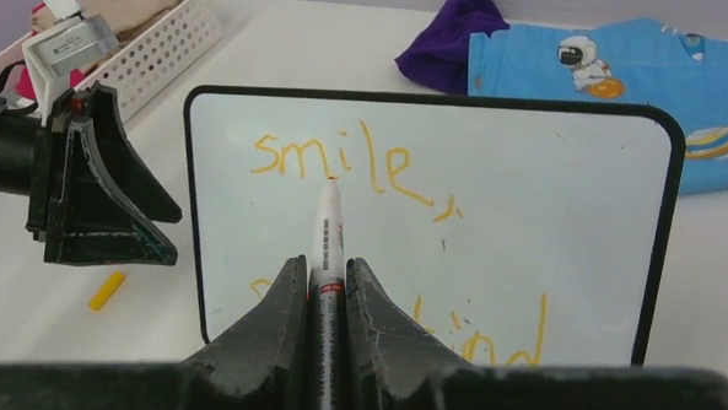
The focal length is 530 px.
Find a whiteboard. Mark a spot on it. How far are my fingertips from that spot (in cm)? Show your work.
Where the fingertips would meet: at (328, 268), depth ≈ 15.0 cm
Whiteboard: at (507, 194), depth ≈ 27.9 cm
Forward = object depth - fingertip depth = 27.9 - 15.0 = 12.9 cm
Right of the fingertips ≈ 9.3 cm
Down from the fingertips ≈ -2.4 cm
Total distance = √(forward² + right² + down²) = √(12.9² + 9.3² + (-2.4)²) = 16.1 cm
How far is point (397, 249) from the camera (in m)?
0.319
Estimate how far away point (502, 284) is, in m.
0.293
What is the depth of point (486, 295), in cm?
29.9
